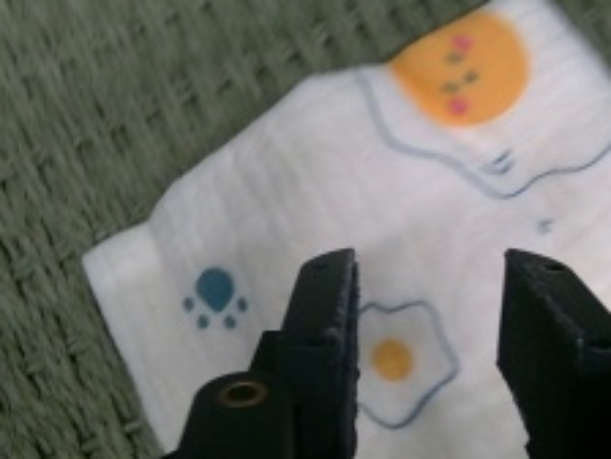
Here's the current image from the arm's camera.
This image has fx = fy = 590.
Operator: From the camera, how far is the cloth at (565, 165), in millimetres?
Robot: 144 millimetres
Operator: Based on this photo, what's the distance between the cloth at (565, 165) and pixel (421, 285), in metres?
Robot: 0.048 metres
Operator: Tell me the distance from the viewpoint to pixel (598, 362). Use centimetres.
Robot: 6.8 centimetres
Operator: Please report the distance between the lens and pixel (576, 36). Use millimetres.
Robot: 156 millimetres
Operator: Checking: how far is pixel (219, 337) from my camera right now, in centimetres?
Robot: 15.1 centimetres
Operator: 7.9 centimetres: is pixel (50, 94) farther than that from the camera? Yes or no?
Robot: yes
